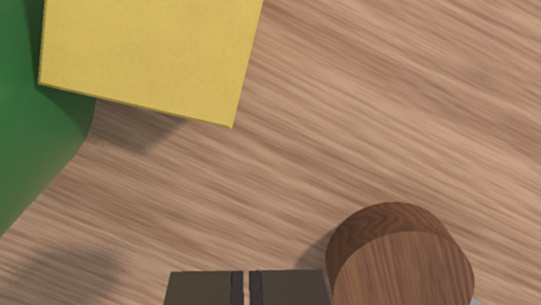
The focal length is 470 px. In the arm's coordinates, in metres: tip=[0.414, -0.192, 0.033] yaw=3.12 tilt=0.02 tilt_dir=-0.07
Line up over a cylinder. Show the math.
Cylinder: at (398, 274)
Where the gripper would land: (249, 138)
Error right in the picture ≈ 0.054 m
Error up in the picture ≈ -0.045 m
Picture right, in the arm's axes = (cos(yaw), sin(yaw)) = (cos(3.12), sin(3.12)) = (-1.000, 0.022)
Picture up, in the arm's axes = (-sin(yaw), cos(yaw)) = (-0.022, -1.000)
Move = error right × picture right + error up × picture up = 0.054 × (-1.000, 0.022) + (-0.045) × (-0.022, -1.000) = (-0.053, 0.046) m
Goal = tip + move = (0.414, -0.192) + (-0.053, 0.046) = (0.361, -0.146) m
Length of the move = √((-0.053)² + 0.046²) = 0.070 m
Lined up already (within 0.02 m)? 0.070 ≥ 0.02, so no
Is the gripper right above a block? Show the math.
Block: at (155, 8)
Where the gripper would land: (249, 138)
Error right in the picture ≈ -0.021 m
Error up in the picture ≈ 0.053 m
Picture right, in the arm's axes = (cos(yaw), sin(yaw)) = (cos(3.12), sin(3.12)) = (-1.000, 0.022)
Picture up, in the arm's axes = (-sin(yaw), cos(yaw)) = (-0.022, -1.000)
Move = error right × picture right + error up × picture up = -0.021 × (-1.000, 0.022) + 0.053 × (-0.022, -1.000) = (0.020, -0.053) m
Goal = tip + move = (0.414, -0.192) + (0.020, -0.053) = (0.434, -0.245) m
Length of the move = √(0.020² + (-0.053)²) = 0.057 m
Lined up (within 0.02 m)? 0.057 ≥ 0.02, so no
